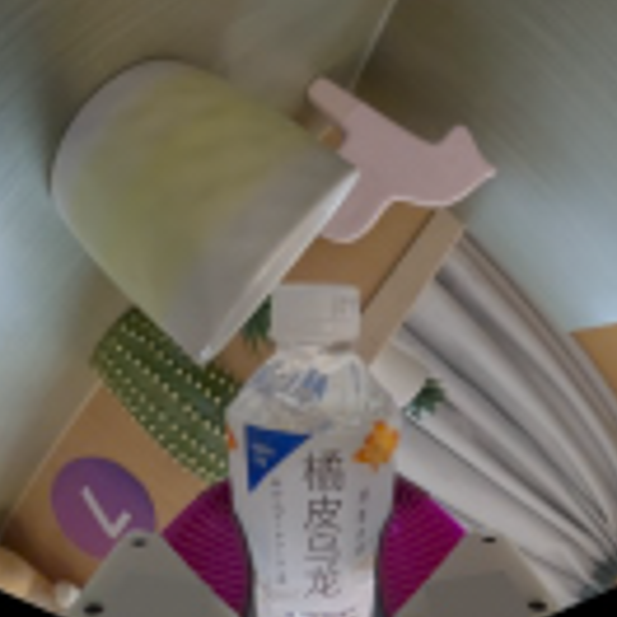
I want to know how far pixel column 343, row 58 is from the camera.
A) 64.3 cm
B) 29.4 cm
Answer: B
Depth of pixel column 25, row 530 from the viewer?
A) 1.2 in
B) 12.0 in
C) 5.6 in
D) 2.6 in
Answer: B
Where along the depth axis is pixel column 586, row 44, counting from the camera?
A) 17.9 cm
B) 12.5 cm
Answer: A
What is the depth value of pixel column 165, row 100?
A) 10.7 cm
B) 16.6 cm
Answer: A
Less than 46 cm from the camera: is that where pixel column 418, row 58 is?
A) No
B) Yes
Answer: B
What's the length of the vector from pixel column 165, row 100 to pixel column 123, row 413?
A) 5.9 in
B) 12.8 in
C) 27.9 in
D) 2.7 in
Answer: B
